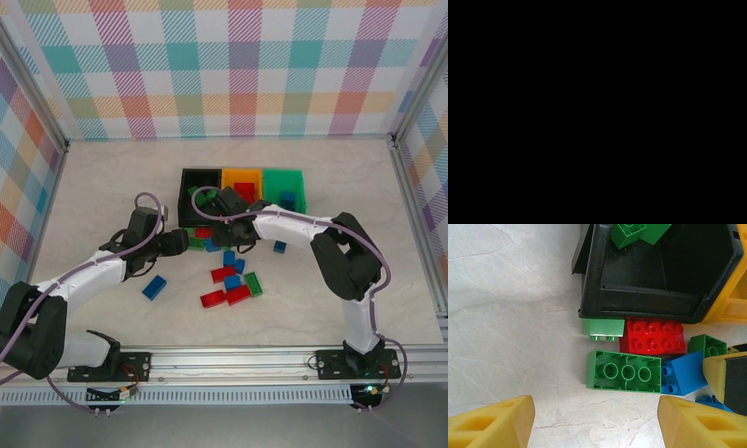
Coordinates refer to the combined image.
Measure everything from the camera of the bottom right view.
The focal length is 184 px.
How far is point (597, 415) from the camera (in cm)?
16.1
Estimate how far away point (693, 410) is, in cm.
7.2
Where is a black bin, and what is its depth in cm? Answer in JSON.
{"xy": [644, 303], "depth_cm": 14.8}
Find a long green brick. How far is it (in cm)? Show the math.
Location: (624, 372)
Endpoints: (588, 368), (660, 373)
Size in pixels = √((660 − 588)² + (373 − 368)²) = 72 px
Actual size ≈ 6.5 cm
Distance = focal length × actual size / size in pixels = 184 × 6.5 / 72 = 16.6 cm
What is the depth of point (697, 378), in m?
0.166
